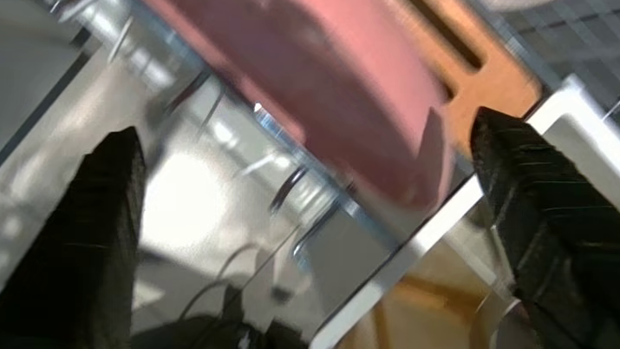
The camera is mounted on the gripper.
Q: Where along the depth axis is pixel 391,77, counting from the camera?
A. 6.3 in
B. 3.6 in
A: A.
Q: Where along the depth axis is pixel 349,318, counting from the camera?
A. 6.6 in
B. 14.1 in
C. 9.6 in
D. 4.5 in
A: C.
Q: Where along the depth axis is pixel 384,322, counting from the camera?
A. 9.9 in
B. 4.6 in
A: A.
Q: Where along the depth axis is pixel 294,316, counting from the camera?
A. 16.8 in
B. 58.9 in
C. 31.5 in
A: C.
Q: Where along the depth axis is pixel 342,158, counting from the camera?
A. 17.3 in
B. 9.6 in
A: B.
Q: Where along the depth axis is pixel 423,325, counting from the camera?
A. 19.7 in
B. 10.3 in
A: B.
